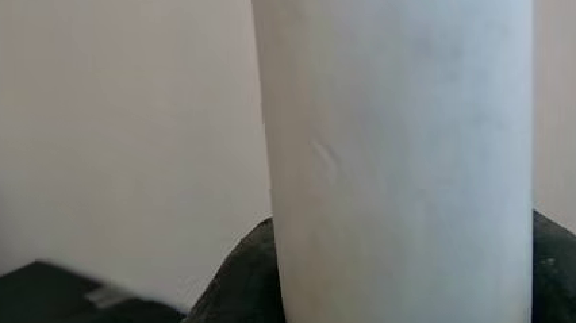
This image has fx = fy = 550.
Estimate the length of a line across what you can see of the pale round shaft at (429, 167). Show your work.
True span ≈ 3.0 cm
Endpoints: (271, 167), (530, 167)
Apparent span = 530 - 271 = 259 px
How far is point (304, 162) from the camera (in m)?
0.060
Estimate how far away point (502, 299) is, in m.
0.062
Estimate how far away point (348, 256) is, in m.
0.059
